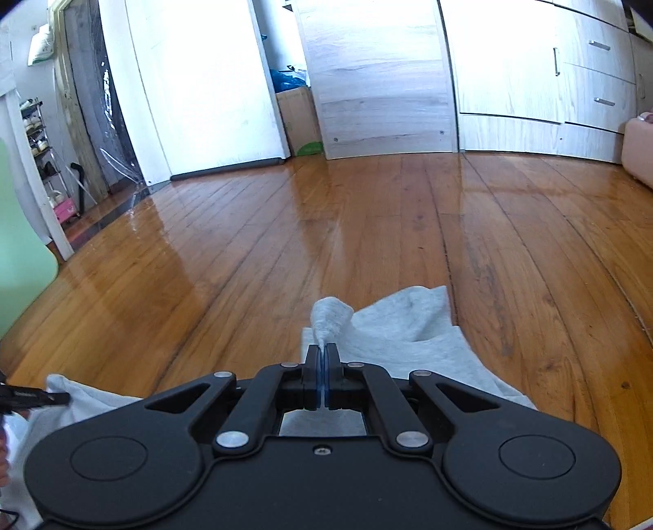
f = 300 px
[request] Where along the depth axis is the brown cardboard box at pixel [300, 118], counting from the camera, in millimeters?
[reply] 960mm
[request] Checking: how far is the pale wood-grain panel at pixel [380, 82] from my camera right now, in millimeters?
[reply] 769mm
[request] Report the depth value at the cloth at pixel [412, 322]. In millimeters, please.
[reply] 307mm
